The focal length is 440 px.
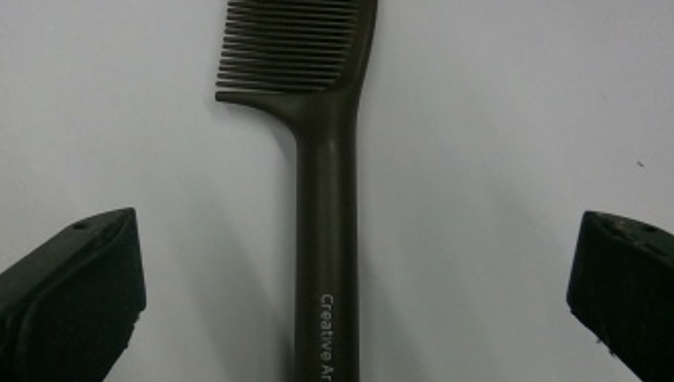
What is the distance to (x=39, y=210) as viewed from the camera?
126 mm

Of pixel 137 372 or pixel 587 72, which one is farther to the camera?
pixel 587 72

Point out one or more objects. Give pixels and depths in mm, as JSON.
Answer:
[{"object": "comb", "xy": [325, 208], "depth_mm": 130}]

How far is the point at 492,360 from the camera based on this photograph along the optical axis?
148 millimetres

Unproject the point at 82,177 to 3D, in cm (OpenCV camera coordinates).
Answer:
(-7.7, -0.4, 13.0)

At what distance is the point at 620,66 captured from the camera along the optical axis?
0.180 meters

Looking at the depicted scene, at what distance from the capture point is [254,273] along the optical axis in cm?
13.6

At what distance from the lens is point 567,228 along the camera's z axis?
0.162 m

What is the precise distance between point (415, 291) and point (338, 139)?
0.185 feet

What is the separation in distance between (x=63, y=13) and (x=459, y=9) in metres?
0.138

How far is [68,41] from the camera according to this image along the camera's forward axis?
0.136m

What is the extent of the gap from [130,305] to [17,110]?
88mm

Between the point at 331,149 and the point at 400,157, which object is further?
the point at 400,157

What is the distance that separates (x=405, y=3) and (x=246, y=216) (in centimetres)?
9.7

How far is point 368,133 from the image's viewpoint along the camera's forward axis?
152 mm

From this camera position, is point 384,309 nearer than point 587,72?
Yes

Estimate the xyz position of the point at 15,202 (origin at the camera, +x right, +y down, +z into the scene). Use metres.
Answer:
(-0.094, 0.003, 0.125)

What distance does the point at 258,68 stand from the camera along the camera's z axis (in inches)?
5.60
